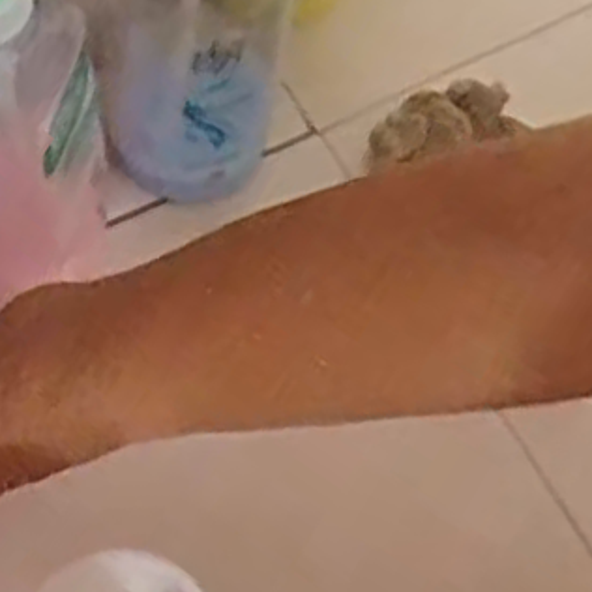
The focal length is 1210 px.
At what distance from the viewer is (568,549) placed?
0.59m

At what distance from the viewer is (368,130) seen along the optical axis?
641mm

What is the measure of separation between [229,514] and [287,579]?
0.04 meters

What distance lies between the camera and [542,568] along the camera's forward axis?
0.59 metres

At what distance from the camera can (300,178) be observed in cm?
65.7

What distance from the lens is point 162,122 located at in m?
0.57

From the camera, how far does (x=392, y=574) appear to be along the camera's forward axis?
0.58 m

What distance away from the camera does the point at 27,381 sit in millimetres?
374

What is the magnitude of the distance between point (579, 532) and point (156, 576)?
293 millimetres

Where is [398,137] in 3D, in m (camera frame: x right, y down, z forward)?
(0.052, -0.081, 0.625)

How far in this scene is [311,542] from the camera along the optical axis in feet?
1.92

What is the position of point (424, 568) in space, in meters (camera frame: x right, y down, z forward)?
(0.060, 0.129, 0.586)

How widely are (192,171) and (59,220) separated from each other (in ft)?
0.28

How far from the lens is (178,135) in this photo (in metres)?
0.58

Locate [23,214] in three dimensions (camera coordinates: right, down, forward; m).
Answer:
(-0.120, -0.036, 0.525)
